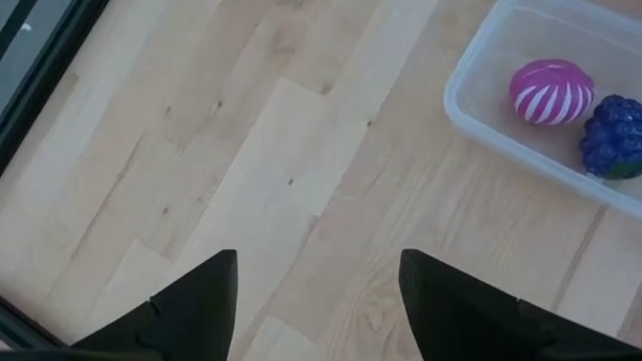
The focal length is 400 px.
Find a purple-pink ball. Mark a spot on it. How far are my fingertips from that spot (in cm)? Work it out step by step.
Where the fingertips would meet: at (322, 271), depth ≈ 11.0 cm
Purple-pink ball: at (550, 89), depth ≈ 27.9 cm
Forward = object depth - fingertip depth = 27.9 - 11.0 = 16.9 cm
Right of the fingertips ≈ 17.8 cm
Down from the fingertips ≈ -9.9 cm
Total distance = √(forward² + right² + down²) = √(16.9² + 17.8² + (-9.9)²) = 26.5 cm
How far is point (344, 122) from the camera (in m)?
0.348
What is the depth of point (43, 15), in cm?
148.6
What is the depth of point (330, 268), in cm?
33.0
